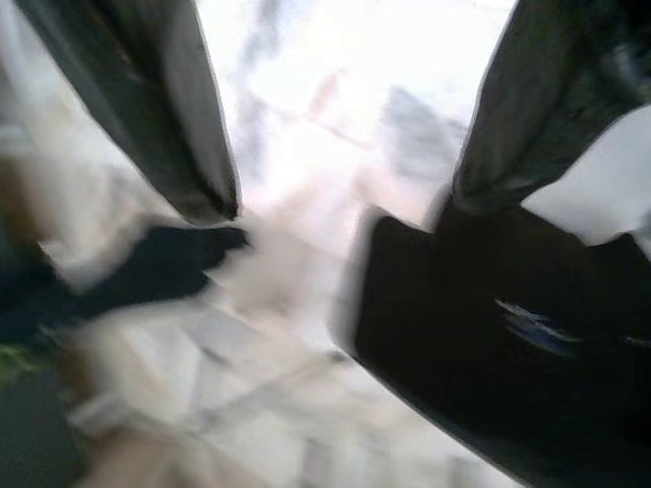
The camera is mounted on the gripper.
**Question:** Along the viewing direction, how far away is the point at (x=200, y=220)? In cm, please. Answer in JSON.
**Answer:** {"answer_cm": 9.3}

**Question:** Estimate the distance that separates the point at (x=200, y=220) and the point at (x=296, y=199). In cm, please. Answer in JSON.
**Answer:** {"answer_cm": 87.7}

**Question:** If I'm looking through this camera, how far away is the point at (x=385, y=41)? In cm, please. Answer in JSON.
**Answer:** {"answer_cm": 82.0}

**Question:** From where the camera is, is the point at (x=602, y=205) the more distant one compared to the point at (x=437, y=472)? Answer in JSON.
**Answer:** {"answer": false}

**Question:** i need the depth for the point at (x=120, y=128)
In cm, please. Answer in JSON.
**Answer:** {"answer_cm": 6.9}

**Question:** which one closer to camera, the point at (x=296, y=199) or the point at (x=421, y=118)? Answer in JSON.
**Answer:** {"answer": "point at (x=421, y=118)"}

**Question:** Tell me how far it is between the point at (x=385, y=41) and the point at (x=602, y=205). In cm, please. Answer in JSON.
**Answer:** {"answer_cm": 53.8}

